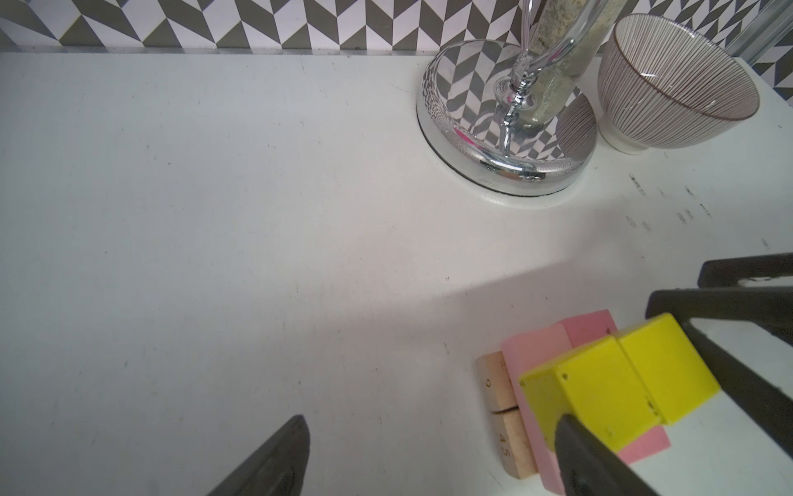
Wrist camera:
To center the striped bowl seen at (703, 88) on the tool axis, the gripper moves 24.2 cm right and 11.5 cm up.
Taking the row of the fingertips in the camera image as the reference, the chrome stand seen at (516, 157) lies above it.
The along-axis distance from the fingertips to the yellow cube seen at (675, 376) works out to 1.4 cm.
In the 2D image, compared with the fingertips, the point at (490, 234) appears higher.
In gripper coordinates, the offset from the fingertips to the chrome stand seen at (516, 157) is 6.8 cm right, 6.7 cm up and 15.6 cm forward.
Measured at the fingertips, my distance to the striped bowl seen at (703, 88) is 34.8 cm.
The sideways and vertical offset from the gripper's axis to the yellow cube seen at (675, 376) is 9.3 cm right and 0.9 cm up.
